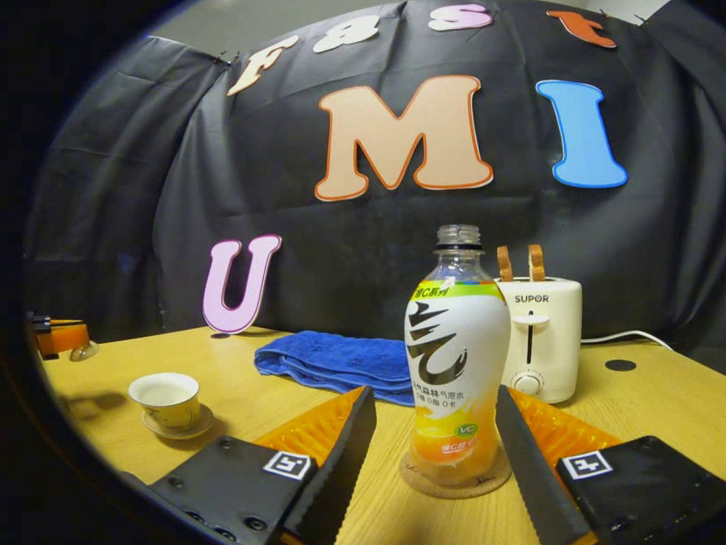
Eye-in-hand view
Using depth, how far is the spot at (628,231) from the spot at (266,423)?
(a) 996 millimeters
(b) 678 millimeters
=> (b) 678 millimeters
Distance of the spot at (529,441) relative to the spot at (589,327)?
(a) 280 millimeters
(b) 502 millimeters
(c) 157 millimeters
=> (b) 502 millimeters
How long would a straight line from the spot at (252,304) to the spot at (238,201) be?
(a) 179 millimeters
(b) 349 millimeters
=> (b) 349 millimeters
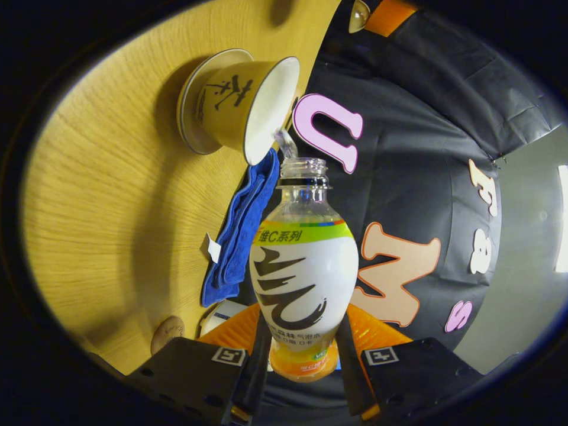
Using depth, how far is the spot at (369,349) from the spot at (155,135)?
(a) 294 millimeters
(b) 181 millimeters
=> (b) 181 millimeters
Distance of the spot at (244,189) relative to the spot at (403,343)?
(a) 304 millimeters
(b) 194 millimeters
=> (a) 304 millimeters
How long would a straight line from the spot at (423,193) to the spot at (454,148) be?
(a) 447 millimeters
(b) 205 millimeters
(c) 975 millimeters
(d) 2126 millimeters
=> (a) 447 millimeters
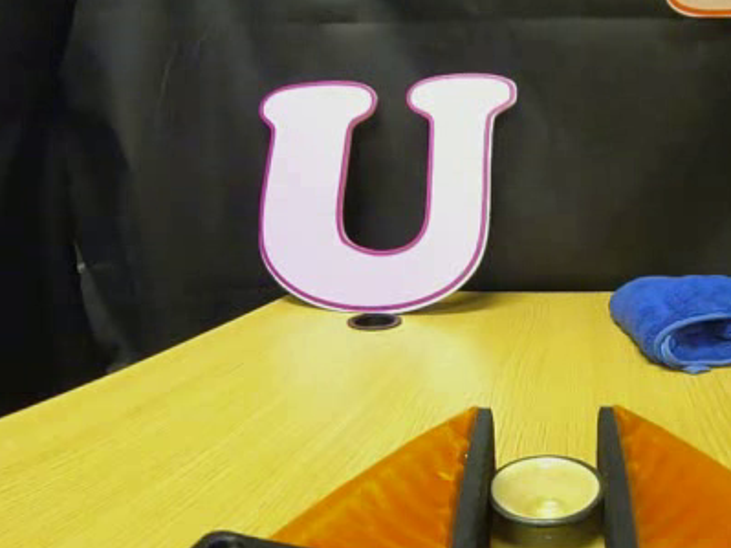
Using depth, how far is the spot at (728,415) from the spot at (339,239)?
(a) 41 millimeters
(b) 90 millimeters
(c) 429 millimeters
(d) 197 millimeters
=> (c) 429 millimeters
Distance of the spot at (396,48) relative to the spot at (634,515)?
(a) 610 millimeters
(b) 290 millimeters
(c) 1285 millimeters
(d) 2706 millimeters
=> (a) 610 millimeters
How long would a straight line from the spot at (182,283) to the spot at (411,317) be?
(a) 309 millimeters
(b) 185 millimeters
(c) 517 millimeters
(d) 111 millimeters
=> (a) 309 millimeters
